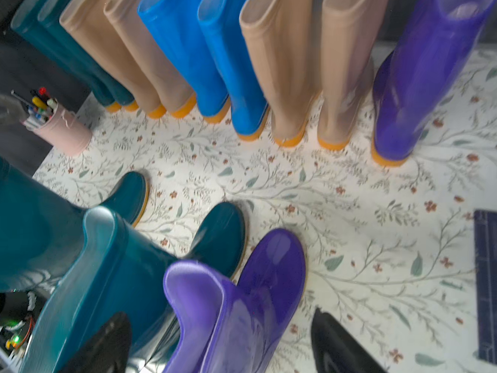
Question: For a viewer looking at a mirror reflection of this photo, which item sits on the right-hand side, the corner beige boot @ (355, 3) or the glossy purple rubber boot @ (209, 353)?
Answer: The glossy purple rubber boot

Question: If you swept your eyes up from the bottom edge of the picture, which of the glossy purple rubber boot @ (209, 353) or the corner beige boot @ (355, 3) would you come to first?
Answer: The glossy purple rubber boot

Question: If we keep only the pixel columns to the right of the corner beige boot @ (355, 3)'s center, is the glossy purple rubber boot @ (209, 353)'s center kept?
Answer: No

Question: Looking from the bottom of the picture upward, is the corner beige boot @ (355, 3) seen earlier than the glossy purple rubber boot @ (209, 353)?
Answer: No

